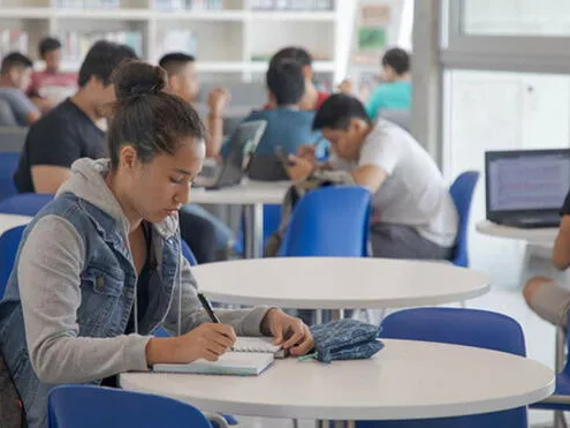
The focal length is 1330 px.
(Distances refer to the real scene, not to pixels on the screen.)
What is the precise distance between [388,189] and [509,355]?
3.03 m

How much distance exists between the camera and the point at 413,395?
209cm

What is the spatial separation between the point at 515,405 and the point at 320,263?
1.71 m

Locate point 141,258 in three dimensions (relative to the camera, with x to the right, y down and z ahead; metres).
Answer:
(-0.27, 0.08, 2.48)

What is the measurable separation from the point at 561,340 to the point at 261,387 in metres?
2.28

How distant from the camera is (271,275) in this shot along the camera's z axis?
350cm

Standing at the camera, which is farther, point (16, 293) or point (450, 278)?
point (450, 278)

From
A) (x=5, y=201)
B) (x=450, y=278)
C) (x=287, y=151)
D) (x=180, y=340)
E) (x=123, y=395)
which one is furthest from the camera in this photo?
(x=287, y=151)

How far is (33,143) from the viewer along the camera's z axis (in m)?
4.82

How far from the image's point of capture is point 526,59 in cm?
639

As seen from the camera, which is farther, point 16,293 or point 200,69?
point 200,69

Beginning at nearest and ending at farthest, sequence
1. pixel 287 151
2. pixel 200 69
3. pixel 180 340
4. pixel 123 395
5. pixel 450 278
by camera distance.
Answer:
pixel 123 395
pixel 180 340
pixel 450 278
pixel 287 151
pixel 200 69

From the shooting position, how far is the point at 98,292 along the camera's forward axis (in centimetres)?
233

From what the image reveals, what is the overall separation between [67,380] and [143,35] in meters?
10.9

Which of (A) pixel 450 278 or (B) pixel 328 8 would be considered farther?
(B) pixel 328 8

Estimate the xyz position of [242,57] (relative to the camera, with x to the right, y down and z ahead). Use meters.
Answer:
(-0.42, -1.55, 13.15)

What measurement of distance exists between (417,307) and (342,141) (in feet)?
8.57

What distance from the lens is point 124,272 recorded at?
2377 mm

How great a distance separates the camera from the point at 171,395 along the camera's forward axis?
81.5 inches

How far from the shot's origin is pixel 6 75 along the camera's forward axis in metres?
10.6

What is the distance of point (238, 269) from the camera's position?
358 cm

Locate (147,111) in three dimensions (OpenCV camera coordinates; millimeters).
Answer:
(-241, -180, 2346)

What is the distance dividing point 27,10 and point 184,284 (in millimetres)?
10002
